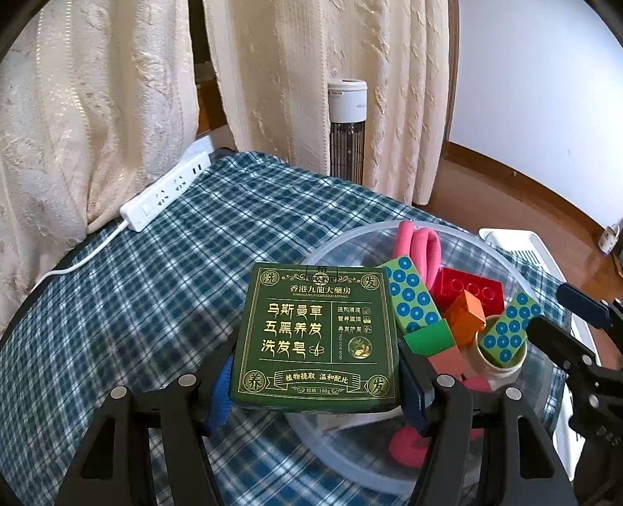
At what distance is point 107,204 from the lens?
0.315 metres

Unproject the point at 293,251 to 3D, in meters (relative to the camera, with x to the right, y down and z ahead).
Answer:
(-0.019, -0.001, 0.256)

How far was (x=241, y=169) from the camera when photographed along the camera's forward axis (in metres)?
0.405

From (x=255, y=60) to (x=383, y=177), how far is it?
0.822 meters

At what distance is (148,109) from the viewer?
0.242 metres

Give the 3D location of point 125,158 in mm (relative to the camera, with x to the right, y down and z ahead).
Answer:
(-315, -165, 316)

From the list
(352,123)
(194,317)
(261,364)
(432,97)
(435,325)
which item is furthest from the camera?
(432,97)

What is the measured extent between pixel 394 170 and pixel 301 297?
1.162 meters

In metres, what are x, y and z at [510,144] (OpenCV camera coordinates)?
(1.788, -1.015, 1.575)

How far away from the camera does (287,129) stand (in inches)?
19.08

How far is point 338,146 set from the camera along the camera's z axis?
22.20 inches

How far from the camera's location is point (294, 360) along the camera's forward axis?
3.51 inches

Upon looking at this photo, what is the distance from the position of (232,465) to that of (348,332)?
0.441ft

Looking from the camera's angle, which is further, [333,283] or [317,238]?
[317,238]

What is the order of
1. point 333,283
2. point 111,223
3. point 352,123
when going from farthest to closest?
point 352,123
point 111,223
point 333,283

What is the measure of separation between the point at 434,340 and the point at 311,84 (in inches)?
18.34

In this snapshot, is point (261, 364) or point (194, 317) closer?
point (261, 364)

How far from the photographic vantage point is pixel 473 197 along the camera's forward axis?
1.607 m

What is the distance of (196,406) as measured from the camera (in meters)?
0.062

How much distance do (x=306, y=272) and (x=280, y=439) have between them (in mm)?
119

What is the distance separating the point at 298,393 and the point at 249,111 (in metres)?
0.546

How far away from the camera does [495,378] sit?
5.04 inches

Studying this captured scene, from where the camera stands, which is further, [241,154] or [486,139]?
[486,139]
